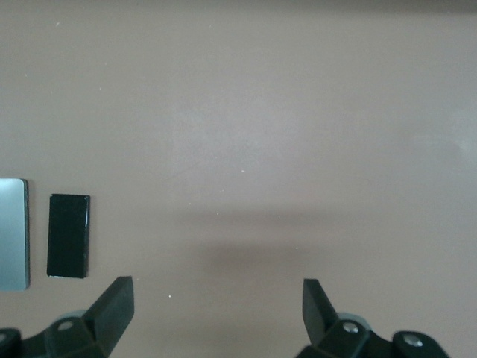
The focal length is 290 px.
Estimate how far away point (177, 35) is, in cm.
52.8
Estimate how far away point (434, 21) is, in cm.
52.8
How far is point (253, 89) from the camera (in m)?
0.533
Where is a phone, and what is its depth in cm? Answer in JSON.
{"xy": [68, 227], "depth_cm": 53.9}
